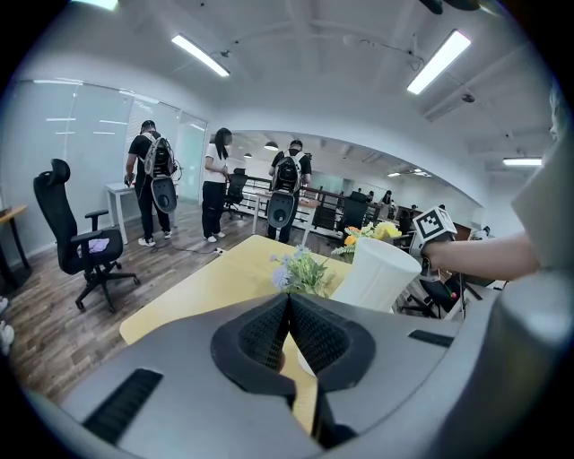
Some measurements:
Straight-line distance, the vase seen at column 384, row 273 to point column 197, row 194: 4.73 meters.
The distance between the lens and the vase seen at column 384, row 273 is 0.12 meters.
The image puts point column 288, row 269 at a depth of 0.35 meters.
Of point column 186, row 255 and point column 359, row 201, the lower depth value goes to point column 186, row 255.
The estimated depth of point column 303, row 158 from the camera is 1.68 meters.
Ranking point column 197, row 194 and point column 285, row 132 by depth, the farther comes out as point column 197, row 194.
